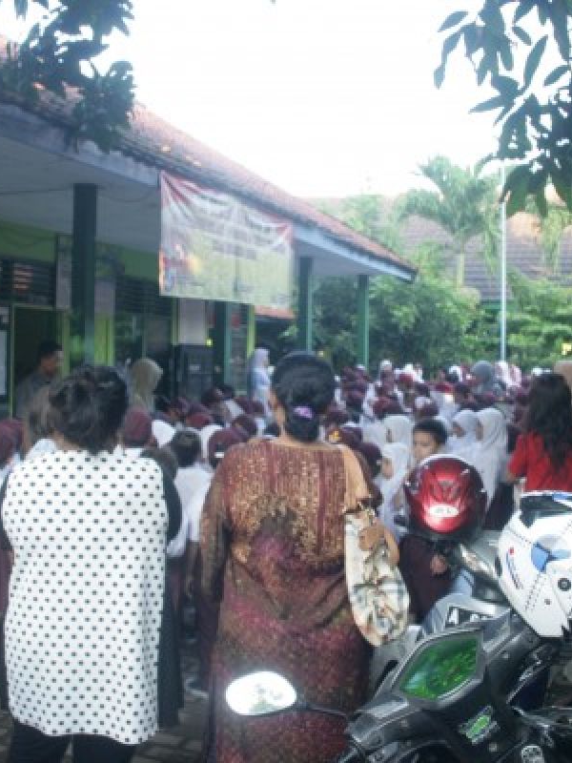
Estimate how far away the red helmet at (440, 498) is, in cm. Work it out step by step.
Edges: (445, 453), (445, 542)
Physical span ≈ 25.2 cm
Span in the image = 542 - 453 = 89 px
Focal length ≈ 970 px
Depth = focal length * physical span / span in the image = 970 * 25.2 / 89 = 274.7 cm
